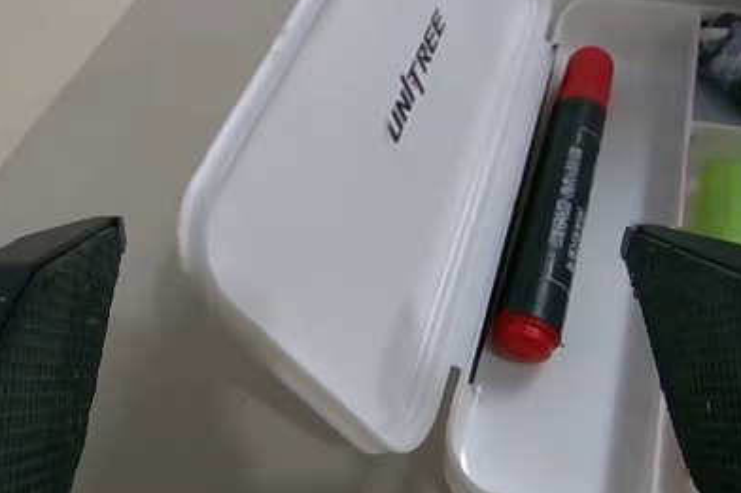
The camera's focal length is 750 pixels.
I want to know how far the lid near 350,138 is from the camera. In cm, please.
18.0
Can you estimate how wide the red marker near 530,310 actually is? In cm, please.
1.6
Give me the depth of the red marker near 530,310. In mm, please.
203
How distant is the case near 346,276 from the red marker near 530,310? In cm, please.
6.1
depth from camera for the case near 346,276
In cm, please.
17.1
